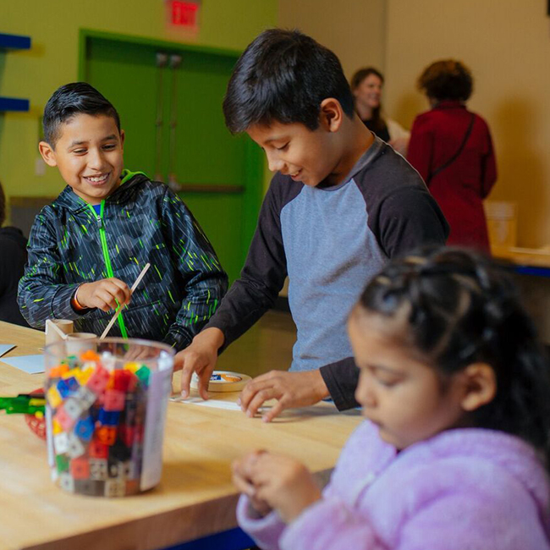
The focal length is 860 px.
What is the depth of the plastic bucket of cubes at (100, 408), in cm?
103.0
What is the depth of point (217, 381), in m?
1.596
